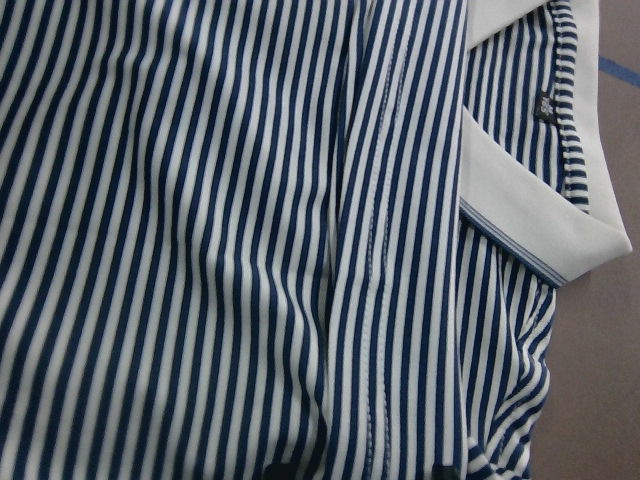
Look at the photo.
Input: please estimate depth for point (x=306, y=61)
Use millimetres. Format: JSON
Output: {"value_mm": 198}
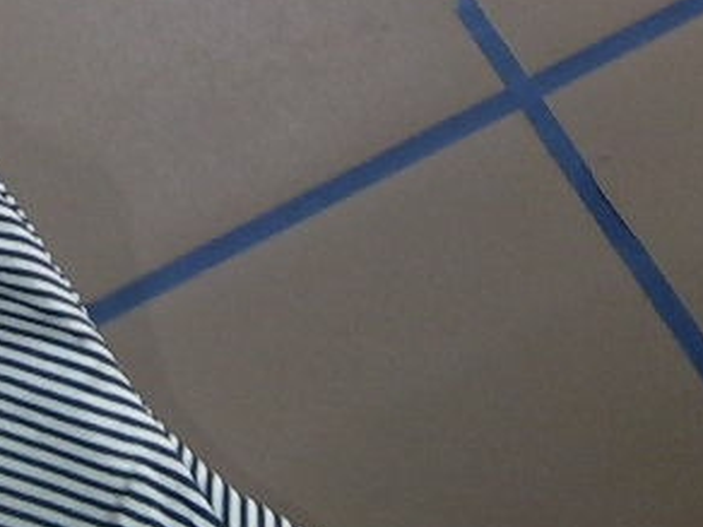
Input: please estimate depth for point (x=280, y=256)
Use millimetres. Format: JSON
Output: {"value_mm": 428}
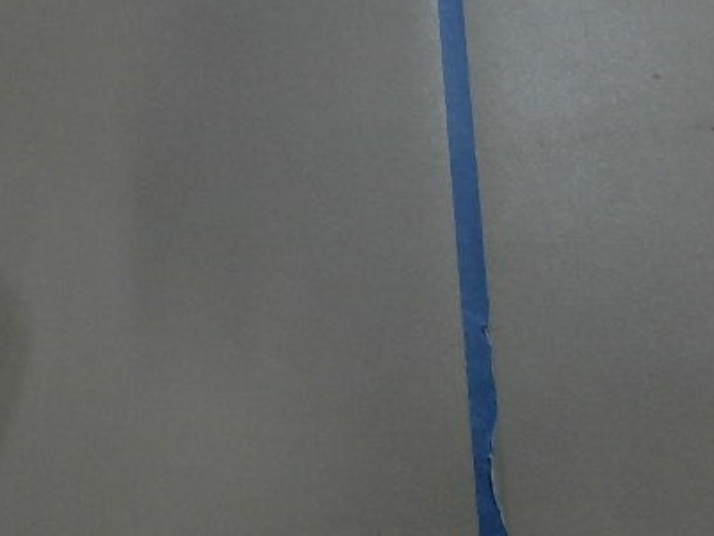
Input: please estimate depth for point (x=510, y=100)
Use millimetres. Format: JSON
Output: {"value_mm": 316}
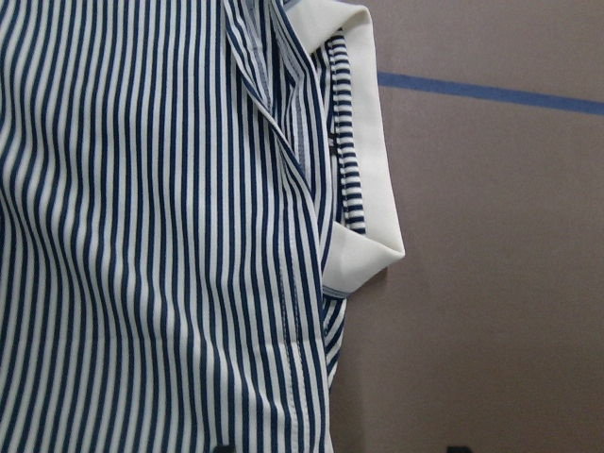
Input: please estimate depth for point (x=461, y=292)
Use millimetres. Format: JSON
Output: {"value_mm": 252}
